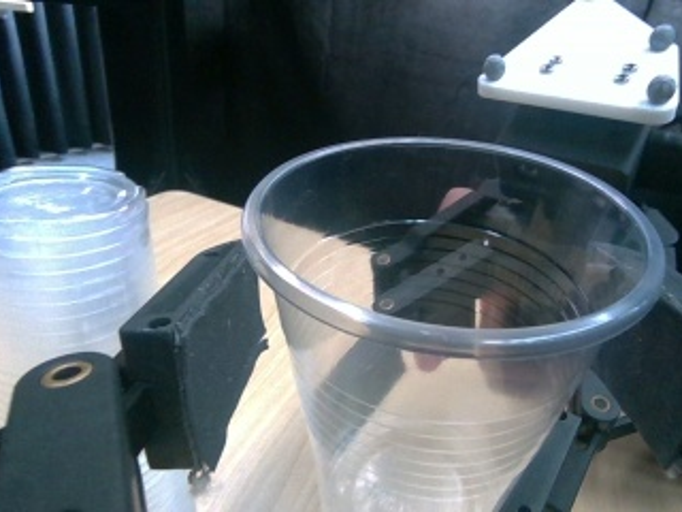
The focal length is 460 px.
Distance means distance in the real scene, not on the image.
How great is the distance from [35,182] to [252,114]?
1401 millimetres

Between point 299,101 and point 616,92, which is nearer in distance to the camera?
point 616,92

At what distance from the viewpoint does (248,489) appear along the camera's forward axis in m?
0.266

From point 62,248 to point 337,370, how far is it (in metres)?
0.103

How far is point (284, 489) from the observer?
0.878 ft

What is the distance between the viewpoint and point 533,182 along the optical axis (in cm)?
11.7

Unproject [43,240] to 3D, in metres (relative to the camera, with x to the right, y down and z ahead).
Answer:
(-0.083, -0.004, 0.135)

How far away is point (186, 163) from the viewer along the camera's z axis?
148.9cm

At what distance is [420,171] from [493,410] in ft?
0.264

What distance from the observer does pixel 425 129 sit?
1232mm

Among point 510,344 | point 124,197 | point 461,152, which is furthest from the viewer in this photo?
point 124,197

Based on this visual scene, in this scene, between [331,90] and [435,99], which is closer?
[435,99]

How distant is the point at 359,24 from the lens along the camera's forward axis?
1208 millimetres

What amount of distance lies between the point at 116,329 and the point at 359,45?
1.227m

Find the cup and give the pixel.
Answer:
(452, 321)

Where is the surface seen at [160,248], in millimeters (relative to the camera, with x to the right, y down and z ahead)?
(-186, -8, 498)

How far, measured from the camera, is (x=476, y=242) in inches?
5.59

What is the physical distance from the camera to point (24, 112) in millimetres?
2030
